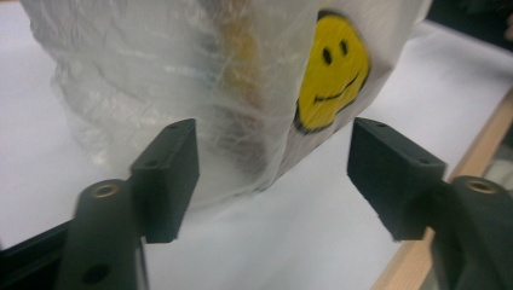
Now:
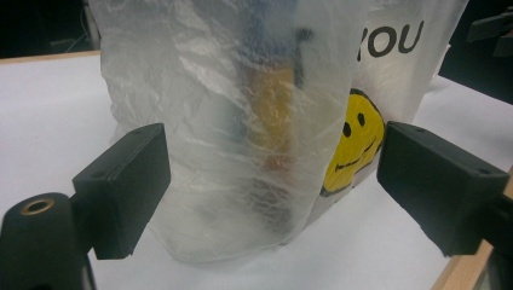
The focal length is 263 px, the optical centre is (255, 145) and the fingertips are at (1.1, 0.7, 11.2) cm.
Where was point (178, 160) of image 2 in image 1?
[122, 88]
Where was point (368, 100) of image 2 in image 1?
[353, 28]
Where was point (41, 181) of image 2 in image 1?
out of view
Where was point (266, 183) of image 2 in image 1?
[230, 109]
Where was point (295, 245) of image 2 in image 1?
[274, 192]
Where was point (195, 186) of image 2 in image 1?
[146, 120]
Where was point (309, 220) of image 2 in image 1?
[286, 161]
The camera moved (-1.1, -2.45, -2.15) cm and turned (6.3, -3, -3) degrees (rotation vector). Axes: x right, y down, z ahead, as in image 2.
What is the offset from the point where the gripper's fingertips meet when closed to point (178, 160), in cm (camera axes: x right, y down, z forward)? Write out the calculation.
Match in image 1: (122, 88)
Lens distortion: small
Corrected for the turn = (122, 88) rotated by (-6.3, 3, 3) degrees = (143, 112)
Disparity in y = 112 - 160 = -48 px
Pixels from centre = 112 - 145 = -33 px
Depth = (focal length * move down - pixels from centre * move ahead) / disparity = (263 * (-2.45) - (-33) * (-2.15)) / (-48) = (-644.35 - 70.95) / (-48) = -715.3 / (-48) = 14.9 cm
Right of the camera = (x - centre x) * depth / focal length = (178 - 255) * 14.9 / 263 = -4.4 cm
Down from the camera = (y - centre y) * depth / focal length = (160 - 145) * 14.9 / 263 = 0.8 cm
From the fingertips = (right, down, depth) - fingertips = (-4.4, 0.8, 14.9) - (1.1, 0.7, 11.2) = (-5.5, 0.1, 3.7) cm
Is that point where the fingertips would close? no
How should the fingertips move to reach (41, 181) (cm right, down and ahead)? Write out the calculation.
Match in image 1: out of view, so can't triangulate
Depth: about 22.2 cm
Right of the camera: about -18.3 cm
Down from the camera: about 3.1 cm
From the fingertips = (right, down, depth) - fingertips = (-18.3, 3.1, 22.2) - (1.1, 0.7, 11.2) = (-19.4, 2.4, 11.0) cm
Is that point where the fingertips would close? no
